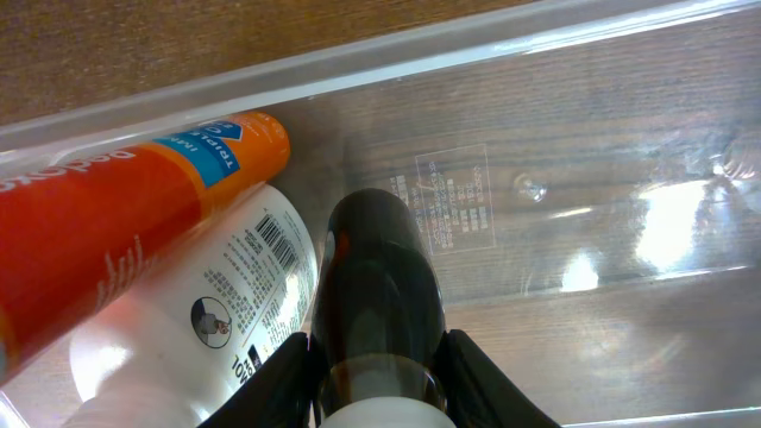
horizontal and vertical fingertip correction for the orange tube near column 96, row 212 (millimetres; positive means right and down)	(-48, -44)
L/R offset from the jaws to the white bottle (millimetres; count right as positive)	-49
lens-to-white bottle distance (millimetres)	86
